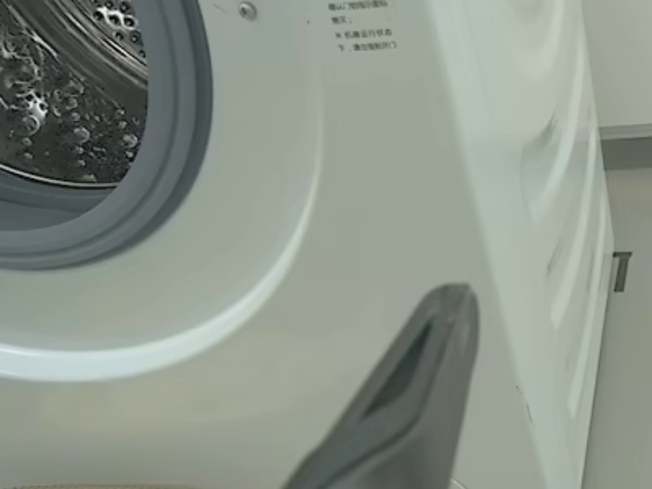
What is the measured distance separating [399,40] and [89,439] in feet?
1.17

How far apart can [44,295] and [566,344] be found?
326mm

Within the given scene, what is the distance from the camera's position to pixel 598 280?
2.309 ft

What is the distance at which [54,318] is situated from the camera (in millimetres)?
555

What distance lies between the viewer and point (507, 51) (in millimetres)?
449

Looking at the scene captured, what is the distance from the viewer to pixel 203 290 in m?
0.49

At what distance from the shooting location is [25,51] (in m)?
0.73

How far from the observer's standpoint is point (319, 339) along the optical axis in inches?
18.45

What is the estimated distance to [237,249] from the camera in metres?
0.47

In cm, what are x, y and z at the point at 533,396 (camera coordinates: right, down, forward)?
(11.7, 8.9, 46.2)

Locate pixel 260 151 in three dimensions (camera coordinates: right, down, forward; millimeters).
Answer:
(-30, -46, 429)

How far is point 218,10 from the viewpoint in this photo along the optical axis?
398 mm

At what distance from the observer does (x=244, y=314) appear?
476 millimetres

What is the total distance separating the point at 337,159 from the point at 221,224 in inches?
3.69

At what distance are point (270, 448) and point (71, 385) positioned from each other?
0.12 m

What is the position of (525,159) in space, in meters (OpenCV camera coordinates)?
(0.115, -0.051, 0.474)
